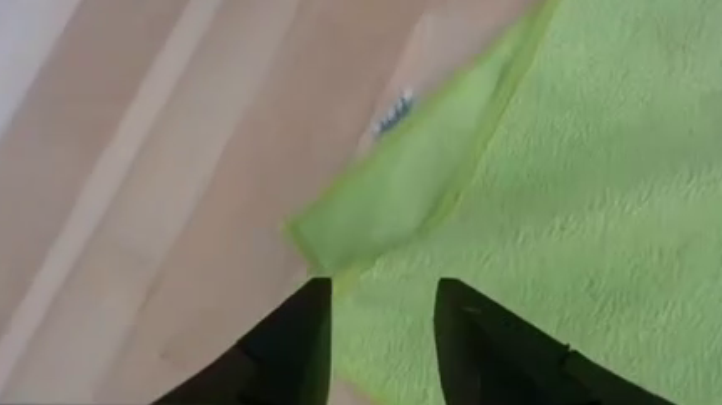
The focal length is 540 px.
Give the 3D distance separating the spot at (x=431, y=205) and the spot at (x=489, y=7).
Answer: About 0.084 meters apart.
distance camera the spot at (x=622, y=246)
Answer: That's 0.194 meters.
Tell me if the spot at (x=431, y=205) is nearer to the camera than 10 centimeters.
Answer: no
